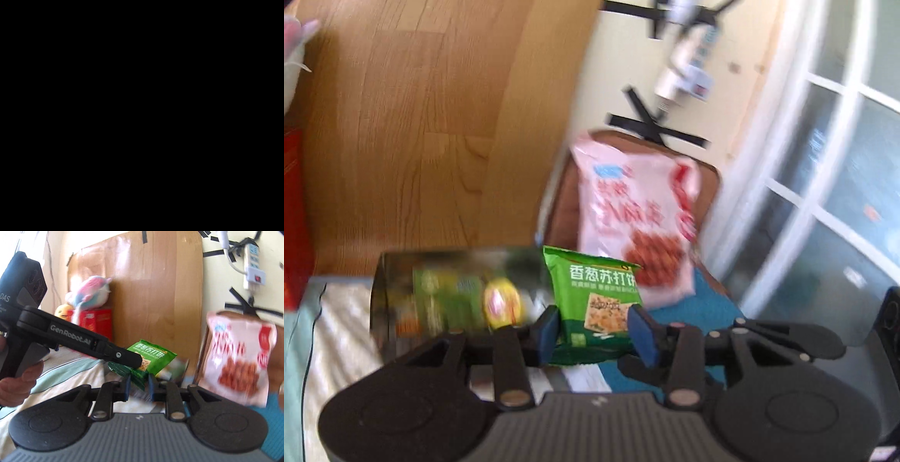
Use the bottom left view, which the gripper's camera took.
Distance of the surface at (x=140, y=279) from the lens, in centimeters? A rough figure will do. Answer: 42 centimeters.
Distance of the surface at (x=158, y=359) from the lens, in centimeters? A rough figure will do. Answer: 15 centimeters.
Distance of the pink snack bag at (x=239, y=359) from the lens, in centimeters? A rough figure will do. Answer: 24 centimeters.
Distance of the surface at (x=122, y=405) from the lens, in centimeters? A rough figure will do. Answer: 27 centimeters.
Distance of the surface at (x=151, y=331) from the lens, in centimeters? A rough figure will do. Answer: 47 centimeters.
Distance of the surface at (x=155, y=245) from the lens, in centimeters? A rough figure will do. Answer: 36 centimeters.
